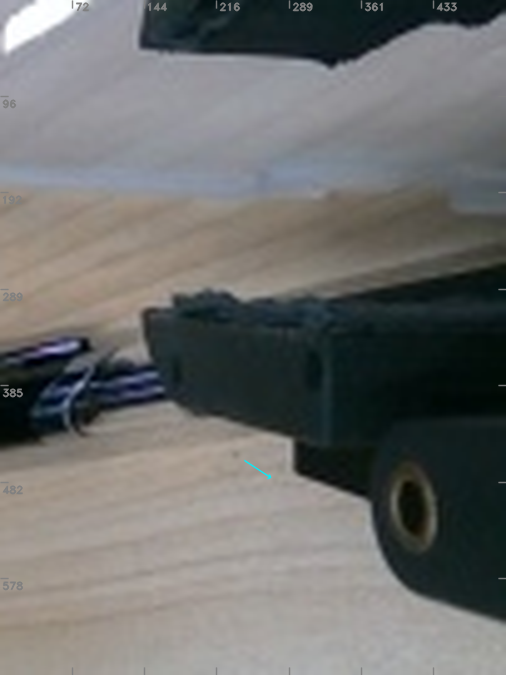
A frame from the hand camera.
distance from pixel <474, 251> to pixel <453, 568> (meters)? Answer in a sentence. Pixel <453, 568> lies at a distance from pixel <474, 251> of about 0.069 m.
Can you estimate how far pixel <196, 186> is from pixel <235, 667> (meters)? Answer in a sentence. Measured in 3D, the distance from pixel <235, 667> to pixel <196, 186> is 0.066 m.
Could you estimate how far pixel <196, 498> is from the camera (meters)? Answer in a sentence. Relative to the camera, pixel <196, 498> sits at a depth of 0.150 m.
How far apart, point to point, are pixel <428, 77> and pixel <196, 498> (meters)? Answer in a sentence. The 3D distance between pixel <428, 77> and pixel <196, 498> comes to 0.064 m.
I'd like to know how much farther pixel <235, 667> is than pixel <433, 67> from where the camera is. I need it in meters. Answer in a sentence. The depth gap between pixel <433, 67> and the farther pixel <235, 667> is 0.021 m.
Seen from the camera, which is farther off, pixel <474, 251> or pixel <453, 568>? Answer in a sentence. Of pixel <474, 251> and pixel <453, 568>, the one with the larger depth is pixel <474, 251>.
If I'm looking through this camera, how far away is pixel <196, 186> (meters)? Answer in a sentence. From the lens, pixel <196, 186> is about 0.143 m away.
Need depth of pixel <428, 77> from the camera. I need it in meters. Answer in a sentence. From the lens, pixel <428, 77> is about 0.130 m away.
